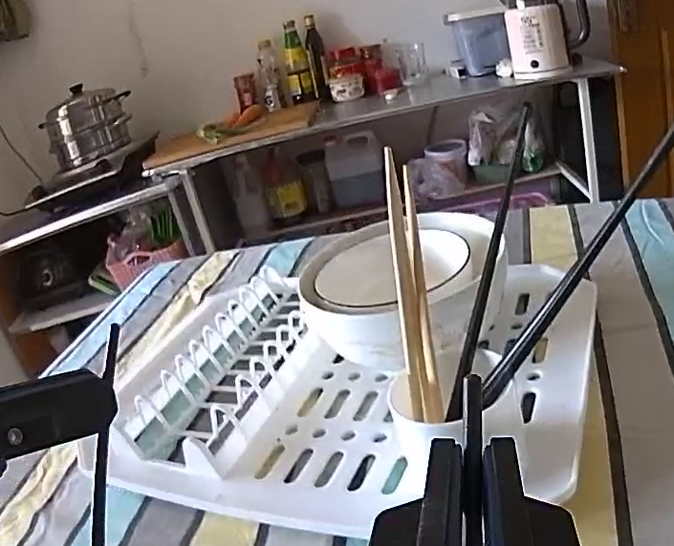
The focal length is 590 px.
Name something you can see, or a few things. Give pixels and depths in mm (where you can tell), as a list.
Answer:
- white cup (425, 432)
- white bowl (374, 279): 461 mm
- white drying rack (546, 462): 294 mm

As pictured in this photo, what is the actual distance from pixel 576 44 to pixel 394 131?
0.654m

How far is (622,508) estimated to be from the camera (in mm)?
266

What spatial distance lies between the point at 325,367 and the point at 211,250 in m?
1.117

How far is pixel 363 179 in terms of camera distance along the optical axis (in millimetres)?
1718

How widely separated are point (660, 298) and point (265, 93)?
151.4cm

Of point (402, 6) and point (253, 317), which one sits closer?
point (253, 317)

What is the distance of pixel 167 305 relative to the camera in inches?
26.76

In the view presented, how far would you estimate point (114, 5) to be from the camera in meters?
1.669

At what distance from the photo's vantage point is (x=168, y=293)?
0.714 metres

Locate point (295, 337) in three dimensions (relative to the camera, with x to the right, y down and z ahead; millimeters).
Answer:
(-34, 52, 483)

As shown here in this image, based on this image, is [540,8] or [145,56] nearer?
[540,8]

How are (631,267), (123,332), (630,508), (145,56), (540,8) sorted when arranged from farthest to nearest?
(145,56) > (540,8) > (123,332) > (631,267) > (630,508)

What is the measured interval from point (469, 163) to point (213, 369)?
135.9 cm

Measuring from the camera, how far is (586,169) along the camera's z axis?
4.560 ft

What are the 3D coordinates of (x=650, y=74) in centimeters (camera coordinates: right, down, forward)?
(80.1, -54.5, 133.7)

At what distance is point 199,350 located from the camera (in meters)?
0.539

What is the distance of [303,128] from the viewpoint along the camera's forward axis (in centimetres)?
136.2
